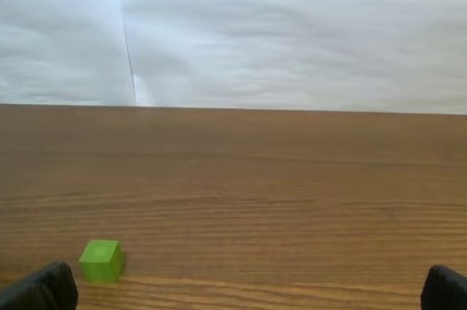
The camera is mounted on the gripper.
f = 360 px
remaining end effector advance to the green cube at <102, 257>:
154 millimeters
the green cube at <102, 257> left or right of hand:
Left
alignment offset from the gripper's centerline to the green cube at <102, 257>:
124 millimeters to the left and 128 millimeters down
